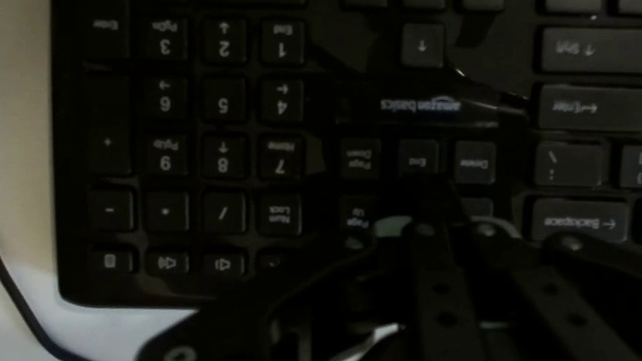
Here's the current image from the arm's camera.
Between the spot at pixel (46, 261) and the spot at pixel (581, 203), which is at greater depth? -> The spot at pixel (46, 261).
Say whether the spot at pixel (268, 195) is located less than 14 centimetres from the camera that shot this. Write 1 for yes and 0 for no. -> 0
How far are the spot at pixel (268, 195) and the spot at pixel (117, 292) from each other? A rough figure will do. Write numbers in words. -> Six centimetres.
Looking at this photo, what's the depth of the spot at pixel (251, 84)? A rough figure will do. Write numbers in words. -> Seventeen centimetres.
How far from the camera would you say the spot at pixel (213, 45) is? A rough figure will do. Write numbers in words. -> Seventeen centimetres.
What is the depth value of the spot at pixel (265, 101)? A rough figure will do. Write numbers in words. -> Seventeen centimetres.
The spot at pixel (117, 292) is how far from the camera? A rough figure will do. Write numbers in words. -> Eighteen centimetres.
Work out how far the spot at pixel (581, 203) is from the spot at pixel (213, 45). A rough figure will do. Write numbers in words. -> Thirteen centimetres.
